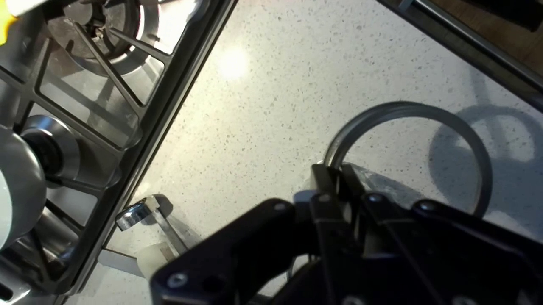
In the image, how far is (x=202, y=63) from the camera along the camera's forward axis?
0.377 m

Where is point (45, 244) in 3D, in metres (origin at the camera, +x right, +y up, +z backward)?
(-0.366, -0.146, -0.501)

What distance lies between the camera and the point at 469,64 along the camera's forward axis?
330 millimetres

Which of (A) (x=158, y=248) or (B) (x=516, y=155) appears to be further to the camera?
(A) (x=158, y=248)

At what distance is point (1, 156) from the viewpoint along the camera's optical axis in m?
0.344

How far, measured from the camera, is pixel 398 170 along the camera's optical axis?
1.208 ft

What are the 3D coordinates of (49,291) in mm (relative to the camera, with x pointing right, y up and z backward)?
(-324, -201, -451)

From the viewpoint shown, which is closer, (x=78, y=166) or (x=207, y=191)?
(x=207, y=191)

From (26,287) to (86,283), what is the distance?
76mm

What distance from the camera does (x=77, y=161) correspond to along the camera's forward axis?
1.545 feet

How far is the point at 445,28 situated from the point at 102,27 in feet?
1.411

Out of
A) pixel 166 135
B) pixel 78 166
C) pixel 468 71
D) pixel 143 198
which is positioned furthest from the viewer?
pixel 78 166

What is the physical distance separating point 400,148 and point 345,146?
0.214m

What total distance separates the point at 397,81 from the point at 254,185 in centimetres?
21.2

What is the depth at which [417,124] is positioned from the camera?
0.352 meters

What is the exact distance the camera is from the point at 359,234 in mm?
132

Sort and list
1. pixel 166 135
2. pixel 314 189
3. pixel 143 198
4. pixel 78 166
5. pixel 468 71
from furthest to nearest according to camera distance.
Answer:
pixel 78 166 → pixel 143 198 → pixel 166 135 → pixel 468 71 → pixel 314 189

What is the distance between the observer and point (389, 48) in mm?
339

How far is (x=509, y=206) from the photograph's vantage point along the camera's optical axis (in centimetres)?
35.7

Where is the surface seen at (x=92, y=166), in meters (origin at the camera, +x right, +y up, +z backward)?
(-0.274, -0.020, -0.472)

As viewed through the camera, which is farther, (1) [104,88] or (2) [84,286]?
(2) [84,286]

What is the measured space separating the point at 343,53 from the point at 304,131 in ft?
0.324

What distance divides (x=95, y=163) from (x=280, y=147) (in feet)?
0.952
